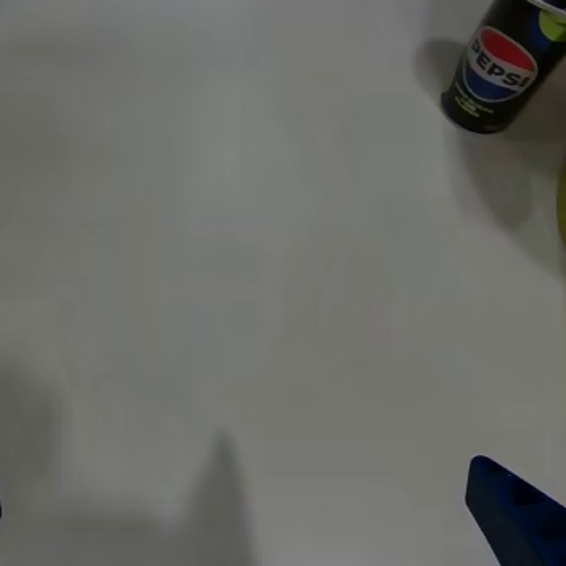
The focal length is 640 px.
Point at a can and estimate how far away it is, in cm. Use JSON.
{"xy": [545, 0], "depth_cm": 32.8}
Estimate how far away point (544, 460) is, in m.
0.343
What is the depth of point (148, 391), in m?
0.324
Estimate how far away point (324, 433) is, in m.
0.333
